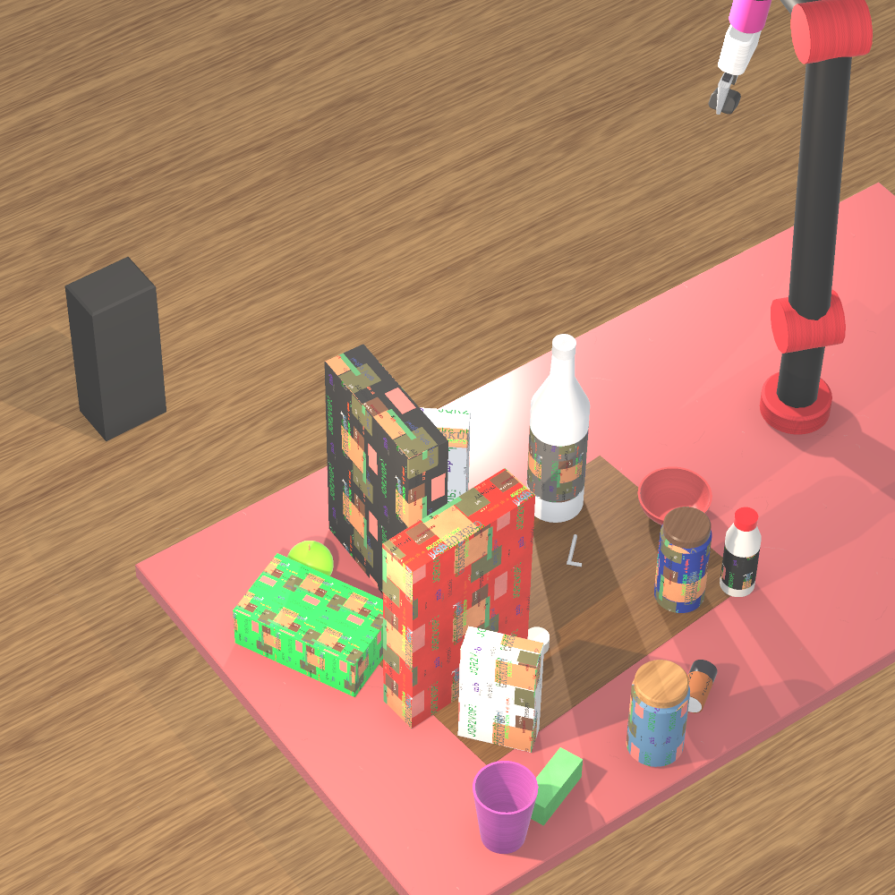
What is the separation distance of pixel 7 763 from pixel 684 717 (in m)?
1.509

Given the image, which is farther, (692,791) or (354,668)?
(692,791)

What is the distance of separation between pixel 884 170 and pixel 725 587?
2.050 metres

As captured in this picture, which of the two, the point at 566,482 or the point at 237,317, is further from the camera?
the point at 237,317

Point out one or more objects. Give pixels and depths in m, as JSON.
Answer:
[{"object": "bowl", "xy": [673, 492], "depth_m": 3.851}, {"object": "bottle", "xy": [558, 438], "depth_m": 3.697}]

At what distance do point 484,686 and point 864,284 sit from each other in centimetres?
98.6

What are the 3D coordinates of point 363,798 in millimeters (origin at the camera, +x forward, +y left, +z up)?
(3520, 102, -426)

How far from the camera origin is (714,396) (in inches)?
156.63

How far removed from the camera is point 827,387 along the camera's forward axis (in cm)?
394.3

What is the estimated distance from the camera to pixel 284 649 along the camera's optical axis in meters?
3.629

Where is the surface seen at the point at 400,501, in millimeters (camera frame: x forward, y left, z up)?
(3545, 57, -66)

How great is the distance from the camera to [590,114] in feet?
18.682

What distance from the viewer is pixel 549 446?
3712 millimetres

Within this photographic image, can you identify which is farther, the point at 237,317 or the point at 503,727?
the point at 237,317

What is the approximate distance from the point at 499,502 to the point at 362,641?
0.289 meters

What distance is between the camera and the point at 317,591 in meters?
3.649

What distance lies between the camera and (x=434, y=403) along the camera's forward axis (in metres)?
5.168

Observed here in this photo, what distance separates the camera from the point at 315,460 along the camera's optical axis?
16.642 ft
